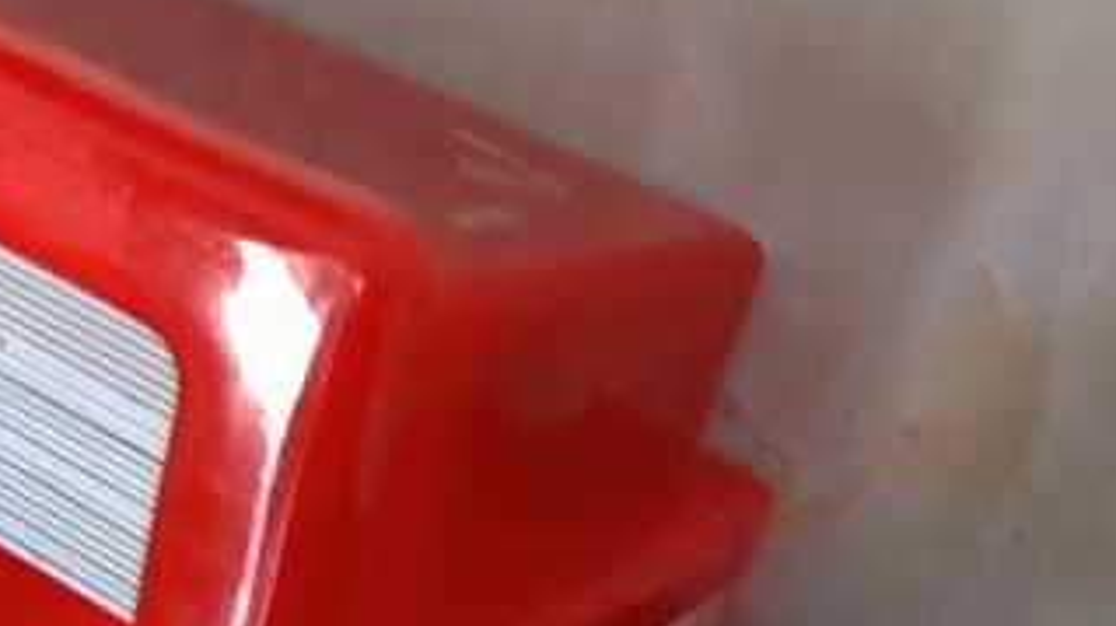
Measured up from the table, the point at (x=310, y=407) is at 0.071 meters.
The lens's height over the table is 0.135 meters.
